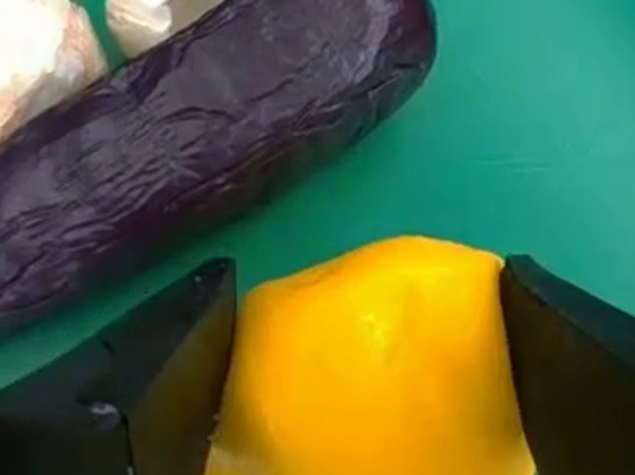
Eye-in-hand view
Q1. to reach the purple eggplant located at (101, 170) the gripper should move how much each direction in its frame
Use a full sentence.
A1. For the jaws to reach the purple eggplant located at (101, 170), they need to travel 1.9 in to the left, 0.6 in up and 0.5 in forward.

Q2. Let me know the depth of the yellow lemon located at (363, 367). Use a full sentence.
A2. As far as I can tell, the yellow lemon located at (363, 367) is 3.5 in from the camera.

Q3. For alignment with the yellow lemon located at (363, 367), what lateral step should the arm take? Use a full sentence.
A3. The TCP must translate sideways to align with the yellow lemon located at (363, 367), by 0.1 in to the left.

